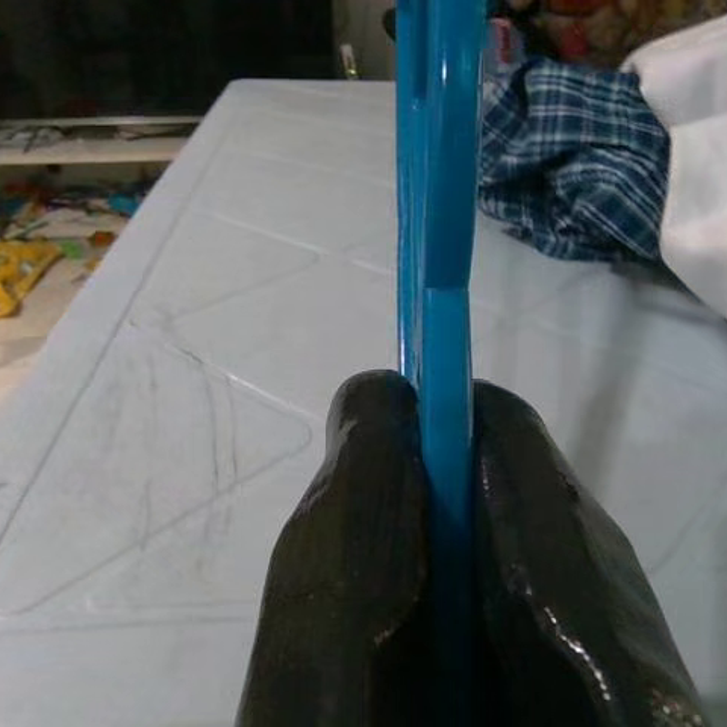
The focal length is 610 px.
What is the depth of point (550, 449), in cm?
7.5
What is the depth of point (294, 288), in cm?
32.0
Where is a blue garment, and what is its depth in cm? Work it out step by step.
Pixel: (573, 140)
Endpoints: (564, 258), (583, 69)
Apparent size = √((583 - 564)² + (258 - 69)²) = 190 px
Actual size ≈ 10.4 cm
Depth = focal length · actual size / apparent size = 610 · 10.4 / 190 = 33.4 cm
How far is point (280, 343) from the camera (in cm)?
27.7
